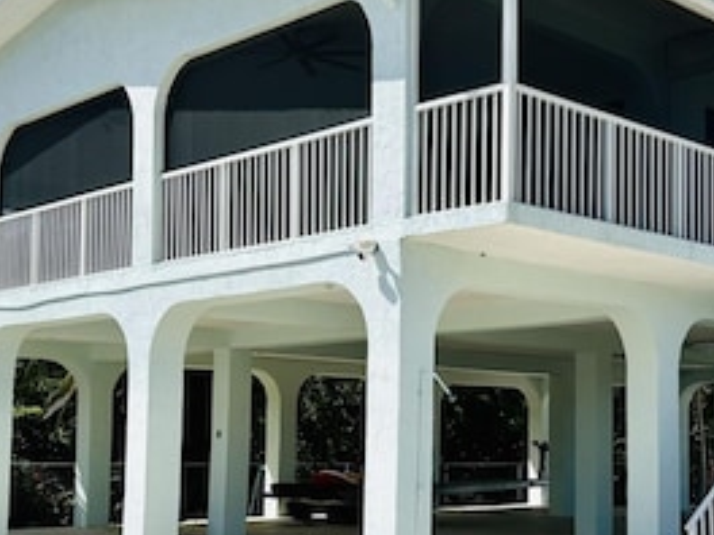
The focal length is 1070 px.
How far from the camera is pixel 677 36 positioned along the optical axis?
11834mm

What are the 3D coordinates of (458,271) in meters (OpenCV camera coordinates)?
(0.89, 0.04, 9.21)

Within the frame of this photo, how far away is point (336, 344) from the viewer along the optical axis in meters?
16.9

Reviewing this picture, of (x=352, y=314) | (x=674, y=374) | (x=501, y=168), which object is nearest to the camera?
(x=501, y=168)

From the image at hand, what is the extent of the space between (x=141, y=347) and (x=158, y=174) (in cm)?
190

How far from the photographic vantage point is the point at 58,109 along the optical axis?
14396 millimetres

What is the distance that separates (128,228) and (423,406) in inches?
205

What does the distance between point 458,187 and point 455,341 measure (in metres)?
8.13

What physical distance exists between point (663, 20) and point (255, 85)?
14.8ft

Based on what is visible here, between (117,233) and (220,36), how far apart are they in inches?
109

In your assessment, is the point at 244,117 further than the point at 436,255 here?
Yes

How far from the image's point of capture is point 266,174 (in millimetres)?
10966

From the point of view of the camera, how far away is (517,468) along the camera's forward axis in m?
29.5

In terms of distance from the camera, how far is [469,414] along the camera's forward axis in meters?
30.6

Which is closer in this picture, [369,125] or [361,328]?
[369,125]

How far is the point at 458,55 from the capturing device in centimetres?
1120

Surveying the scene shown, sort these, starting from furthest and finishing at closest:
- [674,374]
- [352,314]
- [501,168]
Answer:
[352,314], [674,374], [501,168]

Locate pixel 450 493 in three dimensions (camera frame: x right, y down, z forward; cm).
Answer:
(202, 490, 2276)

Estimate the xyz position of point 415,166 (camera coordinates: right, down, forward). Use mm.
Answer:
(503, -833, 8999)

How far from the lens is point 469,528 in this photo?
18.0 m

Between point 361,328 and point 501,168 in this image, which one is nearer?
point 501,168

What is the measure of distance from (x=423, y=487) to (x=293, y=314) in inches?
172

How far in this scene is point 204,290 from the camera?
11.3 meters
